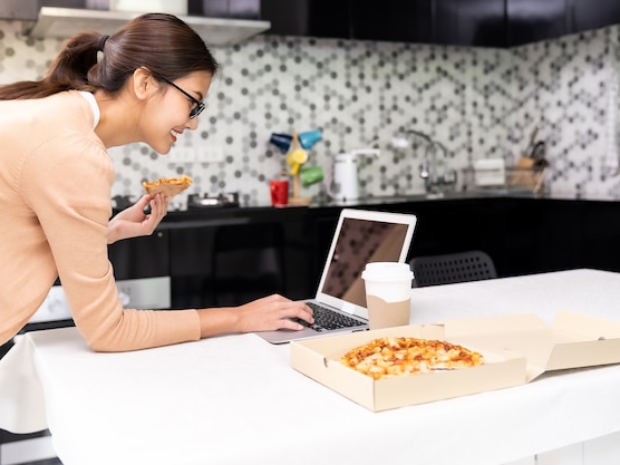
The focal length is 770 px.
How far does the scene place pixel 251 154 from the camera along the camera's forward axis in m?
4.34

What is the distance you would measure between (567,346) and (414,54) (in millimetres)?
3830

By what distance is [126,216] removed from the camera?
200 cm

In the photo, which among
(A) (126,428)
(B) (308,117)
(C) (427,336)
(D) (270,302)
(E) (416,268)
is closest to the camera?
(A) (126,428)

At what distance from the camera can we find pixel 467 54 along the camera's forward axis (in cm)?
504

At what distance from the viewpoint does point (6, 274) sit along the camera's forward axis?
1.52 metres

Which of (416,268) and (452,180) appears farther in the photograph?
(452,180)

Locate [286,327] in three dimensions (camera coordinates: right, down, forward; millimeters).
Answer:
(-51, 203, 1642)

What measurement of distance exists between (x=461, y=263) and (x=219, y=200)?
1.56 metres

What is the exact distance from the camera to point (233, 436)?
103 centimetres

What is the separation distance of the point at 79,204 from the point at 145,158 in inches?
107

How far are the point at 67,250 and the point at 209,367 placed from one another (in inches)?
13.5

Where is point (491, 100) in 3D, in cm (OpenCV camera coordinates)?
(121, -88, 515)

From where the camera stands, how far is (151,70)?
166cm

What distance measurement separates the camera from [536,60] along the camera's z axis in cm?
502

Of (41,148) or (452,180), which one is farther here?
(452,180)

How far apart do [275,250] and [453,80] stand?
2.00m

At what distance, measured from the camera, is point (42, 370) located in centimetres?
146

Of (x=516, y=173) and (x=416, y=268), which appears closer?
(x=416, y=268)

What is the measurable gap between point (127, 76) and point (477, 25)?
3364mm

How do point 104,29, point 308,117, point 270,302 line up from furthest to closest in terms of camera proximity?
point 308,117 → point 104,29 → point 270,302

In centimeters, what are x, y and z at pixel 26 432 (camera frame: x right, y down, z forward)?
(-61, 43, 164)

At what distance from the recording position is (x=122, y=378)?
1330 mm
